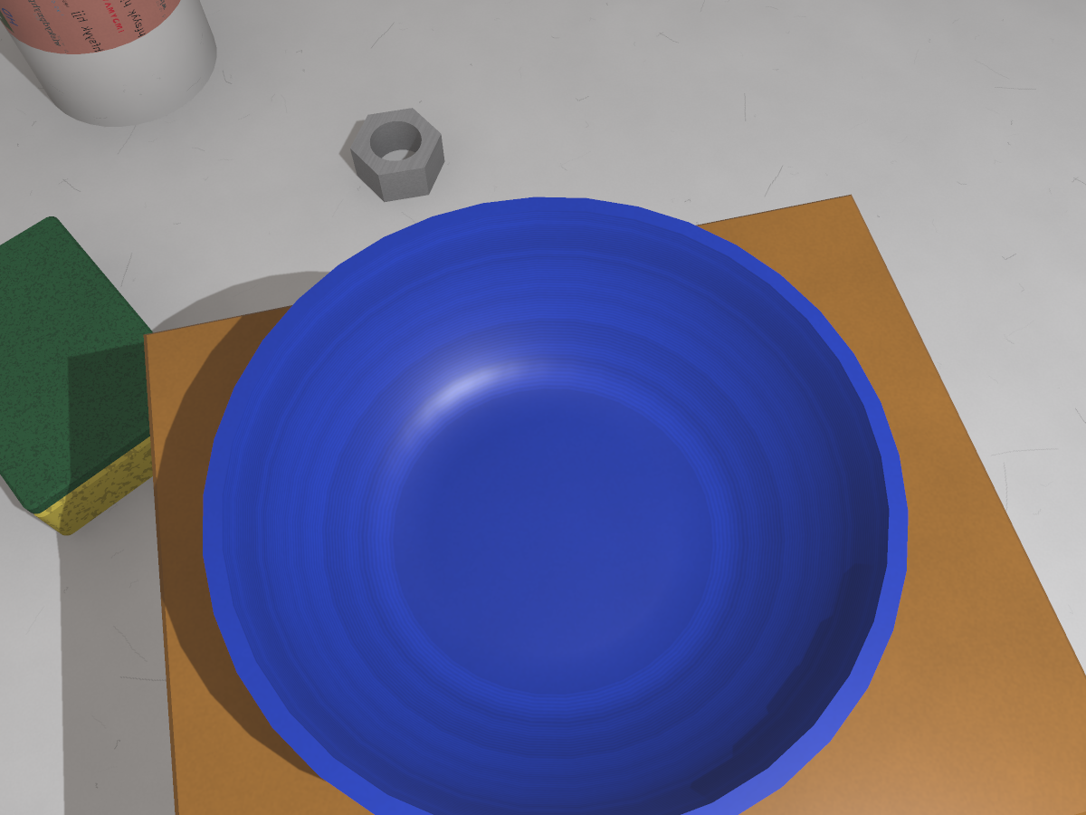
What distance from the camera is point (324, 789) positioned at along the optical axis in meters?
0.16

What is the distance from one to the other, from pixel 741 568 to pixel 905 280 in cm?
24.2

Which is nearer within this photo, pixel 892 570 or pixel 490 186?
pixel 892 570

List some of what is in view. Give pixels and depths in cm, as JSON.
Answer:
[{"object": "sponge", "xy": [69, 381], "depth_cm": 31.6}]

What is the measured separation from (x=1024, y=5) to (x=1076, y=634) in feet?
0.97

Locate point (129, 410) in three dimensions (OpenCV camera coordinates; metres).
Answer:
(-0.137, 0.001, 0.312)

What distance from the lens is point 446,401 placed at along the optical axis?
18.5cm

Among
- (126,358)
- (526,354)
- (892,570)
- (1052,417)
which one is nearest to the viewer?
(892,570)

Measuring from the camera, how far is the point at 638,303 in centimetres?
18.3

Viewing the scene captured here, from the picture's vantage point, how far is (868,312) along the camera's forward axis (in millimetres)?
202

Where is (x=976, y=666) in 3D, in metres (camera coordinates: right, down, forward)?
(0.078, 0.047, 0.169)

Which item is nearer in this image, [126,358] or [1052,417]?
[126,358]

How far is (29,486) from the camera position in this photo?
300 millimetres

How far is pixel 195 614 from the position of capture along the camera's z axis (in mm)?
172

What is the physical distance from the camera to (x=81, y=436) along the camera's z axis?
308 millimetres

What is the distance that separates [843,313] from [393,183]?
0.23 meters

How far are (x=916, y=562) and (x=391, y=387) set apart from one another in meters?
0.10

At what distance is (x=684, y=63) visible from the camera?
1.383 ft
